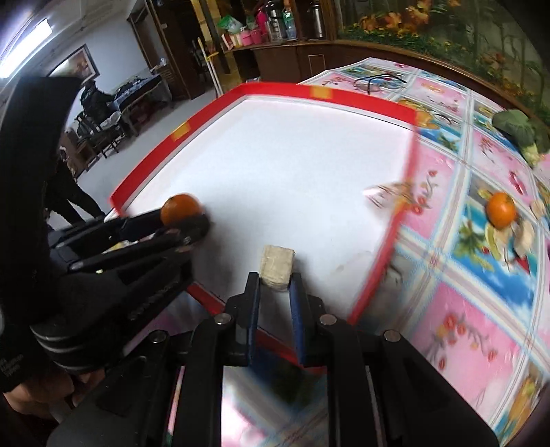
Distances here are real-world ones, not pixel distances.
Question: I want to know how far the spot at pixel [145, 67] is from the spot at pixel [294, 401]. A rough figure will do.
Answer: Measured in 3D, the distance from the spot at pixel [145, 67] to the spot at pixel [294, 401] is 205 inches.

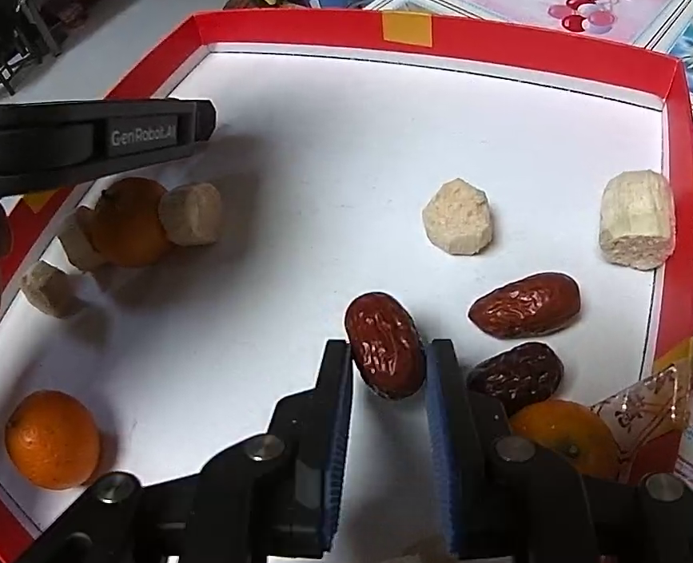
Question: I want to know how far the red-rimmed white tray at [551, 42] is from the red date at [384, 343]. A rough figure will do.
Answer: Measured in 3D, the distance from the red-rimmed white tray at [551, 42] to the red date at [384, 343] is 6 inches.

